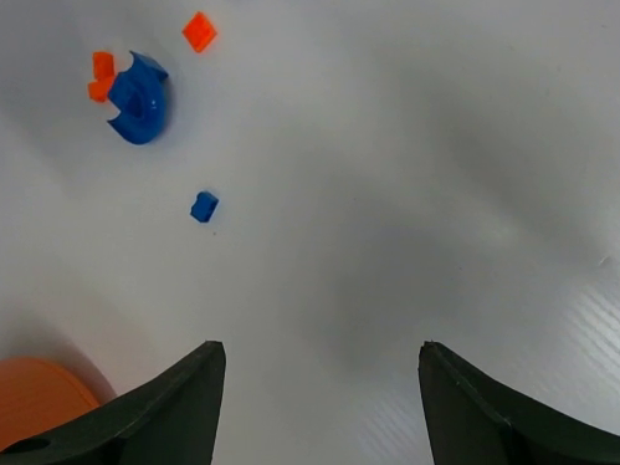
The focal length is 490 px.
When the gripper slides sideways to push the small blue lego located at (203, 208), which side of the gripper trails, left or right, from the camera's view? Answer: right
Which side edge, right or left, could the small blue lego located at (203, 208) reach only after the longer sideways trip? Answer: right
Which way, left or right, is the wrong direction to pan the camera to centre the orange lego located at (200, 32)? Answer: right
